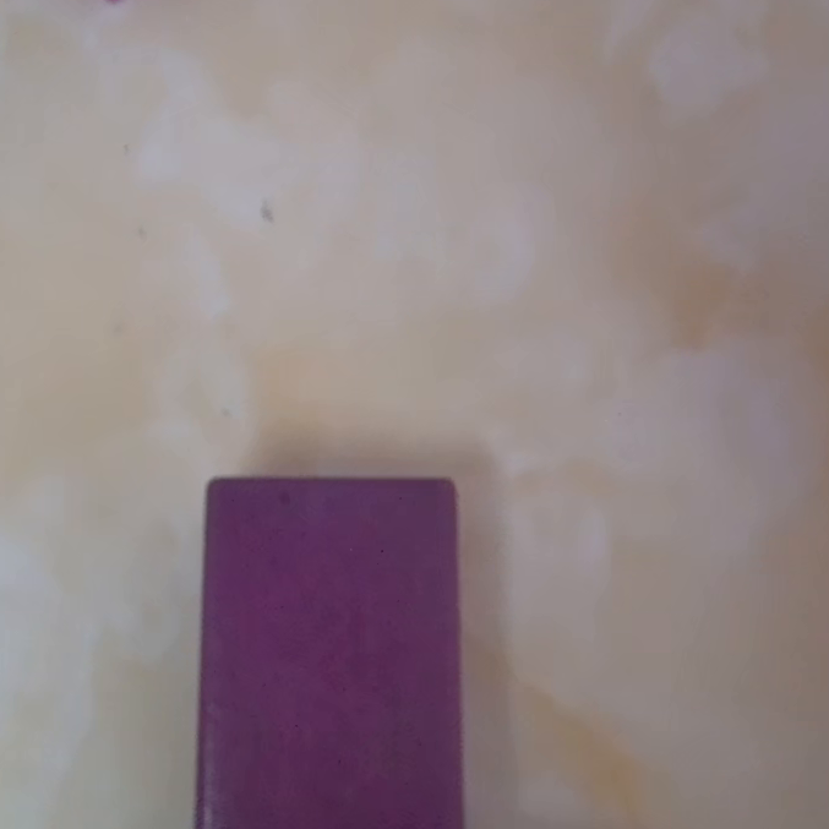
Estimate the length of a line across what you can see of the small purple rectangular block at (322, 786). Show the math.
Real size ≈ 2.9 cm
Endpoints: (197, 784), (461, 789)
Size in the image = √((461 − 197)² + (789 − 784)²) = 264 px
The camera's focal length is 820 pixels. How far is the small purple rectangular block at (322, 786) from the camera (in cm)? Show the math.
Distance from the camera = focal length × real size / size in the image = 820 × 2.9 / 264 = 9.0 cm
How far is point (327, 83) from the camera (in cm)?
12.2
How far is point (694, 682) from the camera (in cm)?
10.3
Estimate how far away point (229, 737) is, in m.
0.090
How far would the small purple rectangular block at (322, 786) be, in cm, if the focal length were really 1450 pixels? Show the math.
Distance from the camera = focal length × real size / size in the image = 1450 × 2.9 / 264 = 15.9 cm
